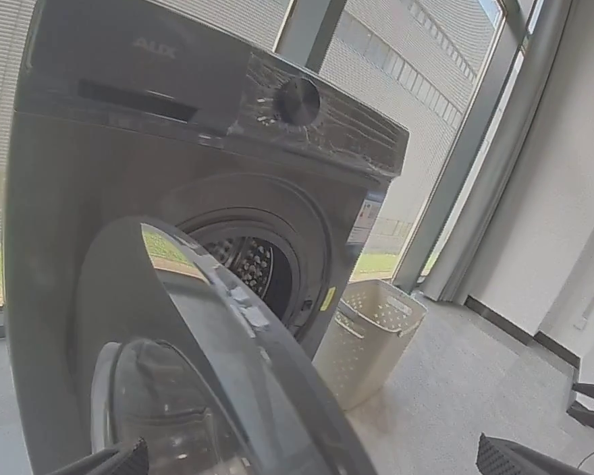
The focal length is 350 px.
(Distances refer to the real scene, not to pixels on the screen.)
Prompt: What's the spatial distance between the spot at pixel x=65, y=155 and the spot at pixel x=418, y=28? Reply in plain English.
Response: Measured point to point, the spot at pixel x=65, y=155 and the spot at pixel x=418, y=28 are 154 cm apart.

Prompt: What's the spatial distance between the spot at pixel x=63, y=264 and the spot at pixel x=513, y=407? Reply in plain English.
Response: Measured point to point, the spot at pixel x=63, y=264 and the spot at pixel x=513, y=407 are 183 cm apart.

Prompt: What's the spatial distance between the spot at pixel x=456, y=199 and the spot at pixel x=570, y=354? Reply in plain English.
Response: Measured point to point, the spot at pixel x=456, y=199 and the spot at pixel x=570, y=354 are 156 cm apart.

